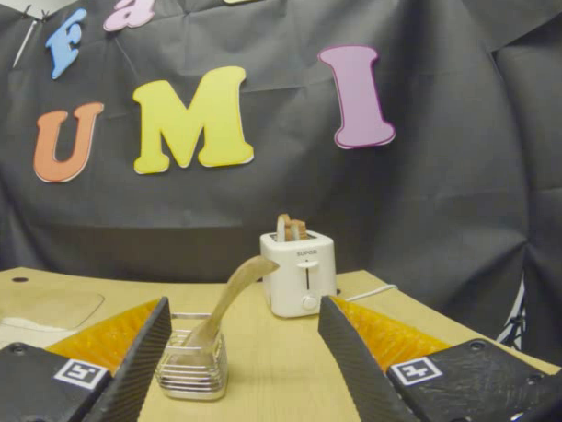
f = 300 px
<question>Distance of the point at (264, 41) from camera < 360 millimetres? (yes/no)</question>
<answer>No.</answer>
<question>distance from camera to the point at (122, 136)? Reply in plain English.</question>
<answer>The distance between the lens and the point at (122, 136) is 806 millimetres.</answer>
<question>Is the point at (155, 152) less than 350 millimetres away from where the picture was taken? (yes/no)</question>
<answer>No.</answer>
<question>What depth would a depth sensor at the camera report for the point at (97, 377)? Reply in plain English.</question>
<answer>In this image, the depth of the point at (97, 377) is roughly 61 millimetres.</answer>
<question>The point at (387, 144) is how far from the point at (122, 136)? Reply in plain English.</question>
<answer>The vector from the point at (122, 136) to the point at (387, 144) has a length of 759 millimetres.</answer>
<question>Work out how far the point at (1, 288) is from the camera's viewpoint. Reply in plain English.</question>
<answer>The distance from the camera to the point at (1, 288) comes out to 568 millimetres.</answer>
<question>Give an estimate of the distance between the point at (264, 41) and the point at (467, 244). Reply in plain English.</question>
<answer>The Euclidean distance from the point at (264, 41) to the point at (467, 244) measures 851 millimetres.</answer>
